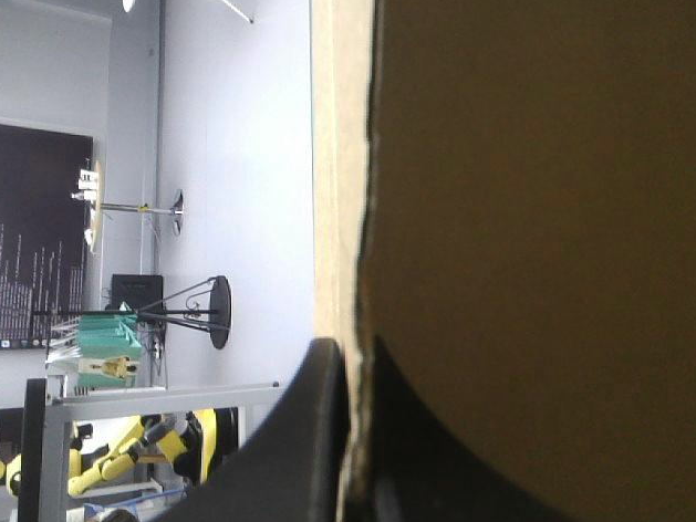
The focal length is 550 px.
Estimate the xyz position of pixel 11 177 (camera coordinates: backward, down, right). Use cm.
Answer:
(-401.8, -61.7, -246.8)

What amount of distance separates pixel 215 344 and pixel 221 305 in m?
0.263

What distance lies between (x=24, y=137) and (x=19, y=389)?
183.4 centimetres

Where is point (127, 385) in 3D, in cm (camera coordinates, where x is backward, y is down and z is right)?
(-292.9, 65.2, -115.6)

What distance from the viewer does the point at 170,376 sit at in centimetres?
410.0

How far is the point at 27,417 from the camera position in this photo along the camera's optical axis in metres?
1.335

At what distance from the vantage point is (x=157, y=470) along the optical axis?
369.8 cm

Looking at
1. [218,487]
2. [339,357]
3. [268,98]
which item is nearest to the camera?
[218,487]

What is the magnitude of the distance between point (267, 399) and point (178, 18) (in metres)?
3.735

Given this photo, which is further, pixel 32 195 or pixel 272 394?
pixel 32 195

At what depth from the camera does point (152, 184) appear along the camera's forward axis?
14.705ft

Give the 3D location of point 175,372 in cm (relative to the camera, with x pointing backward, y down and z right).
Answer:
(-401.0, 80.1, -124.5)

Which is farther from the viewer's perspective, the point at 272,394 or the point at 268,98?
the point at 268,98

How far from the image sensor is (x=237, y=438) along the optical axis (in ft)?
8.846

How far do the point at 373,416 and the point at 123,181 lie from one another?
4.698 meters

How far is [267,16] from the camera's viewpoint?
275.7 centimetres

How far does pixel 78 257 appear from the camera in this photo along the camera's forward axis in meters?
4.151

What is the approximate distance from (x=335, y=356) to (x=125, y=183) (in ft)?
15.329

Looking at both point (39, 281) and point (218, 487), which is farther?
point (39, 281)

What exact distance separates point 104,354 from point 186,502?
10.213 feet

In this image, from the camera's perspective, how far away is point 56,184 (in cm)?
412.6

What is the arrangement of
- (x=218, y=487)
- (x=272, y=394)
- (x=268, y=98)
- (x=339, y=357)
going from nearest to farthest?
(x=218, y=487) → (x=339, y=357) → (x=272, y=394) → (x=268, y=98)

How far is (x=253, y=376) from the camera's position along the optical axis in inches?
107.23
